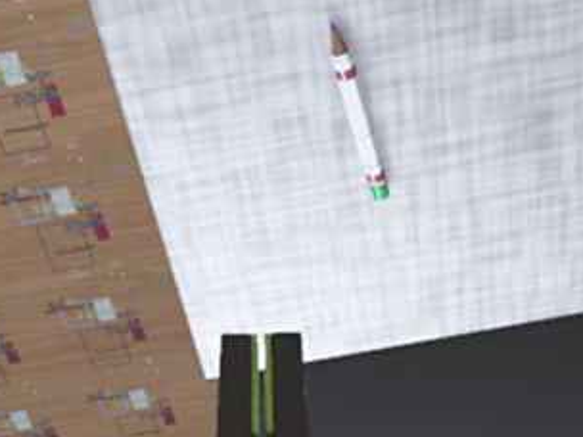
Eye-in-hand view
Q: Estimate how far from the lens the surface at x=127, y=428 is. In inches, please. Just the number.
A: 62.6
Q: Need depth of the pencil at pixel x=359, y=115 from the camera. In inches, please. Just the number.
A: 17.3
Q: please estimate depth for the surface at x=397, y=334
In inches, please. Just the number.
A: 21.4
Q: Hey, which is nearer the camera, the surface at x=374, y=52 or the surface at x=79, y=71?
A: surface at x=374, y=52
Q: From this vantage point, how far off is the surface at x=361, y=418 (inches)? Just the number.
A: 25.5
Q: Could you estimate how far the surface at x=46, y=129 is from the camera (inches)? Just the number.
A: 47.9
Q: depth from camera for the surface at x=323, y=188
In inches, please. Just the number.
A: 18.7
